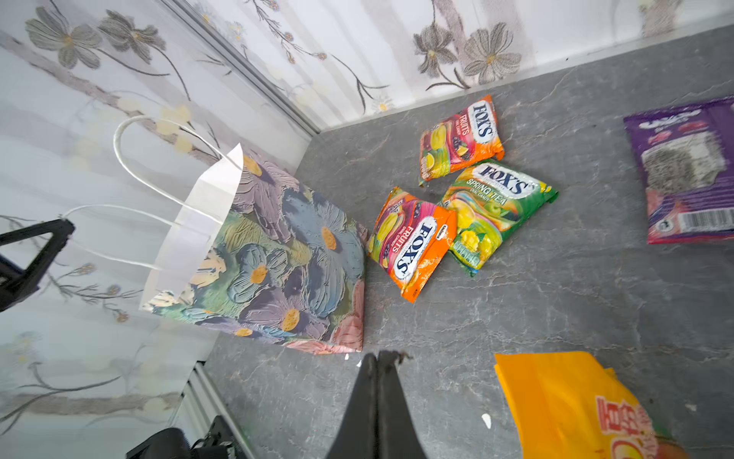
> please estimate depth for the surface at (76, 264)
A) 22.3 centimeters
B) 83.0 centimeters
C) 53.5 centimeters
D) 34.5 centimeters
C)
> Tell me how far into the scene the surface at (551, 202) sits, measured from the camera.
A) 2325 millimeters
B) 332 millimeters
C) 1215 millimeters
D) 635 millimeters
B)
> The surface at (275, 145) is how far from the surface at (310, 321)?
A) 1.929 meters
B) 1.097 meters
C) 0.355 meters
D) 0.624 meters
D)
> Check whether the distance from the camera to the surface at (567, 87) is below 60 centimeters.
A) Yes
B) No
A)
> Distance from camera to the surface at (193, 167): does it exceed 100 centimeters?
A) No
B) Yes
A)
